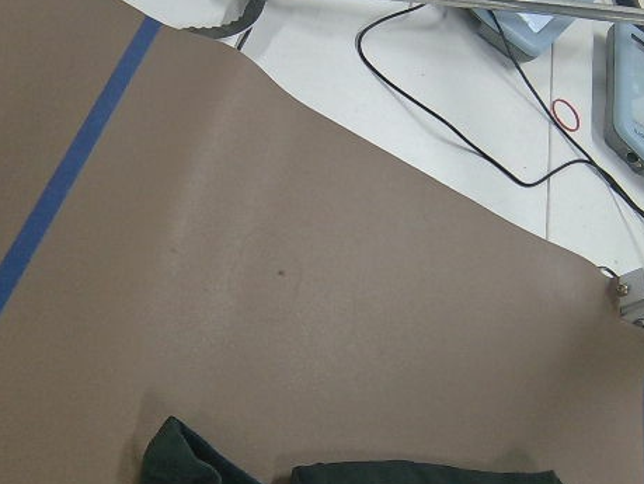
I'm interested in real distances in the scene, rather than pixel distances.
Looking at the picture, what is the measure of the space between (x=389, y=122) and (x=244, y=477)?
392 mm

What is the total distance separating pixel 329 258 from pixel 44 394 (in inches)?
6.52

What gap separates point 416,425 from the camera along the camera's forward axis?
1.168 feet

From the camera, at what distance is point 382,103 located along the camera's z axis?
0.604m

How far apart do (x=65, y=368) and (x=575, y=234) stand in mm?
537

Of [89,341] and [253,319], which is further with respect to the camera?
[253,319]

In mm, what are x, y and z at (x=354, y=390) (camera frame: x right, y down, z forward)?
(17, 78, 346)

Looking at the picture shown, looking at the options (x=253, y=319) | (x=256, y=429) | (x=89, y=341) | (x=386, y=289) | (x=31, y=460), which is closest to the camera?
(x=31, y=460)

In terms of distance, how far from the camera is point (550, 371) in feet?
1.385

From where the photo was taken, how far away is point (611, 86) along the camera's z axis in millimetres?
796

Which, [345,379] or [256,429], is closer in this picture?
[256,429]

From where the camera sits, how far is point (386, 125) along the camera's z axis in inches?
23.47

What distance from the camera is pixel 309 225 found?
1.223ft

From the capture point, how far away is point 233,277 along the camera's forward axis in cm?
33.5

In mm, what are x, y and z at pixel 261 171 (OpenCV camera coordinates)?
(-34, -40, 370)

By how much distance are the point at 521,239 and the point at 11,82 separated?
33.4cm

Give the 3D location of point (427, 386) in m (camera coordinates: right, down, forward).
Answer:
(0.058, 0.080, 0.370)

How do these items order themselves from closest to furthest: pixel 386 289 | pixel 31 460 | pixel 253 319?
pixel 31 460, pixel 253 319, pixel 386 289

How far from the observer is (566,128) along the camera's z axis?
0.737 metres

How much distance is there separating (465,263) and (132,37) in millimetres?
245

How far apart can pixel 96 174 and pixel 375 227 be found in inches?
6.53

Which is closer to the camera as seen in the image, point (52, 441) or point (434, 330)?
point (52, 441)

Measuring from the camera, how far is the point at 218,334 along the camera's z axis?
1.047 ft
